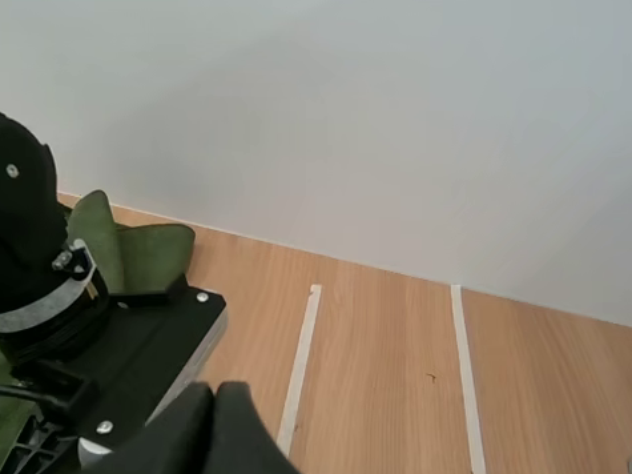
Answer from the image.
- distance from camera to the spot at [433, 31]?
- around 47.5 cm
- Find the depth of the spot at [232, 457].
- around 7.6 cm
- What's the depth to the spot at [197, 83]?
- around 52.8 cm
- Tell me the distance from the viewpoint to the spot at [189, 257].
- around 56.7 cm
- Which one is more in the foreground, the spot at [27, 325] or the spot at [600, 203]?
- the spot at [27, 325]
